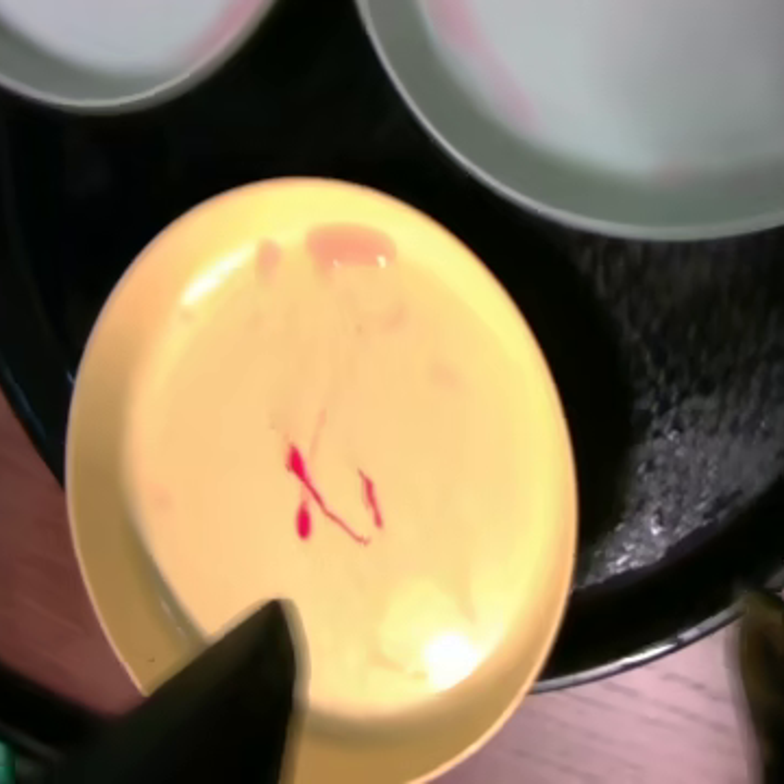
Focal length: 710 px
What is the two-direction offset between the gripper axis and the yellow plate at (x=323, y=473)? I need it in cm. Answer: left 5.6 centimeters, then down 4.7 centimeters
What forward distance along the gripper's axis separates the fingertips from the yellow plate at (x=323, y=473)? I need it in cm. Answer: ~12.2 centimeters
